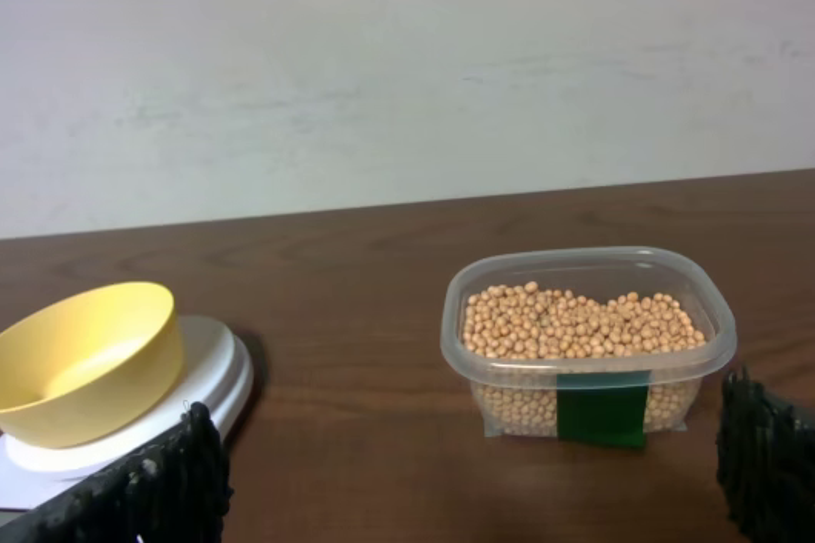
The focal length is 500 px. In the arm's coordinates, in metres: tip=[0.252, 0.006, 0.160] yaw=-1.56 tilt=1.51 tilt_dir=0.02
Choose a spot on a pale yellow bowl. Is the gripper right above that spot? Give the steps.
Pale yellow bowl: pixel (80, 366)
Spot straight below the gripper: below the picture
Error right in the picture ≈ -0.270 m
Error up in the picture ≈ 0.196 m
Picture right, in the arm's axes = (cos(yaw), sin(yaw)) = (cos(-1.56), sin(-1.56)) = (0.011, -1.000)
Picture up, in the arm's axes = (-sin(yaw), cos(yaw)) = (1.000, 0.011)
Move = error right × picture right + error up × picture up = -0.270 × (0.011, -1.000) + 0.196 × (1.000, 0.011) = (0.193, 0.272) m
Goal = tip + move = (0.252, 0.006) + (0.193, 0.272) = (0.445, 0.278) m
Length of the move = √(0.193² + 0.272²) = 0.334 m
Lined up (within 0.02 m)? 0.334 ≥ 0.02, so no
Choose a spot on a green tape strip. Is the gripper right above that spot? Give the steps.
Green tape strip: pixel (600, 413)
Spot straight below the gripper: below the picture
Error right in the picture ≈ 0.066 m
Error up in the picture ≈ 0.134 m
Picture right, in the arm's axes = (cos(yaw), sin(yaw)) = (cos(-1.56), sin(-1.56)) = (0.011, -1.000)
Picture up, in the arm's axes = (-sin(yaw), cos(yaw)) = (1.000, 0.011)
Move = error right × picture right + error up × picture up = 0.066 × (0.011, -1.000) + 0.134 × (1.000, 0.011) = (0.135, -0.065) m
Goal = tip + move = (0.252, 0.006) + (0.135, -0.065) = (0.387, -0.059) m
Length of the move = √(0.135² + (-0.065)²) = 0.150 m
Lined up (within 0.02 m)? 0.150 ≥ 0.02, so no
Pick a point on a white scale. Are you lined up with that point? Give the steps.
White scale: pixel (19, 474)
Spot straight below the gripper: below the picture
Error right in the picture ≈ -0.275 m
Error up in the picture ≈ 0.131 m
Picture right, in the arm's axes = (cos(yaw), sin(yaw)) = (cos(-1.56), sin(-1.56)) = (0.011, -1.000)
Picture up, in the arm's axes = (-sin(yaw), cos(yaw)) = (1.000, 0.011)
Move = error right × picture right + error up × picture up = -0.275 × (0.011, -1.000) + 0.131 × (1.000, 0.011) = (0.128, 0.276) m
Goal = tip + move = (0.252, 0.006) + (0.128, 0.276) = (0.380, 0.282) m
Length of the move = √(0.128² + 0.276²) = 0.304 m
Lined up (within 0.02 m)? 0.304 ≥ 0.02, so no
